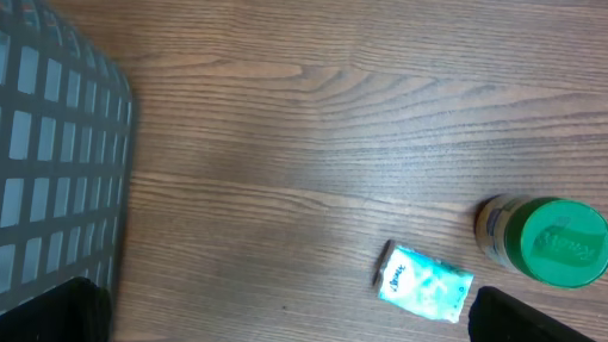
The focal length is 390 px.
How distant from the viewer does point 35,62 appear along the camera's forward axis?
206 mm

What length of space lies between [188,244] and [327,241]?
0.139 meters

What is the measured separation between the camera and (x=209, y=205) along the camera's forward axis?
0.386m

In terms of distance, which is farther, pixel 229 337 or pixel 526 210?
pixel 229 337

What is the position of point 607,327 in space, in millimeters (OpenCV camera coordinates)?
(281, 145, 371)

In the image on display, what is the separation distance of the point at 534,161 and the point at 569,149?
3.4cm

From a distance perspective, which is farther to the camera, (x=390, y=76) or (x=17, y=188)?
(x=390, y=76)

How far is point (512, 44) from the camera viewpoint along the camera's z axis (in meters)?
0.378

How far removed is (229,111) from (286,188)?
0.097 m

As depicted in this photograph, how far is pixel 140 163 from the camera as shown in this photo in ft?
1.276

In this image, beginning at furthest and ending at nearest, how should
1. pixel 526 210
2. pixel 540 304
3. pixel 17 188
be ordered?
pixel 540 304, pixel 526 210, pixel 17 188

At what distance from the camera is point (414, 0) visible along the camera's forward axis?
382 mm

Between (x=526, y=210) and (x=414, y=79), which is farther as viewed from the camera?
(x=414, y=79)

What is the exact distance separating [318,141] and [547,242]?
0.205 metres

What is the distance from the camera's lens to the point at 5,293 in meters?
0.201

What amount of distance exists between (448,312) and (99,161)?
324 mm

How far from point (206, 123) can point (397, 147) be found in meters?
0.190

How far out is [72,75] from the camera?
0.247 m

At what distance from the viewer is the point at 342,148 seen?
382 mm

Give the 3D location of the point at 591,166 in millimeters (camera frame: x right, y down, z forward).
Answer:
(271, -5, 374)

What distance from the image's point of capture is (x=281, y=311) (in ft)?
1.253

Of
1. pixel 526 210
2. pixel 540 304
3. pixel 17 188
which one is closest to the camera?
pixel 17 188

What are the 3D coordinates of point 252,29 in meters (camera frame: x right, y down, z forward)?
(-0.053, -0.143, 0.387)
